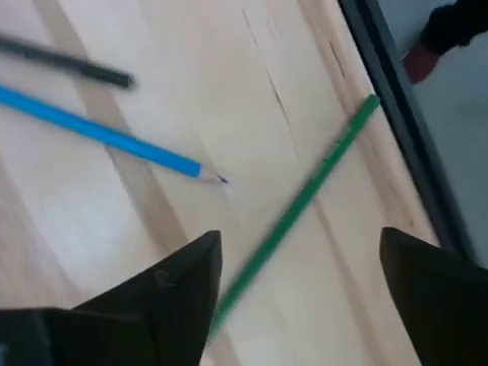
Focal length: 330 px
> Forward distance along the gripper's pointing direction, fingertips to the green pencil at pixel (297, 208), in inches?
The green pencil at pixel (297, 208) is 2.5 in ahead.
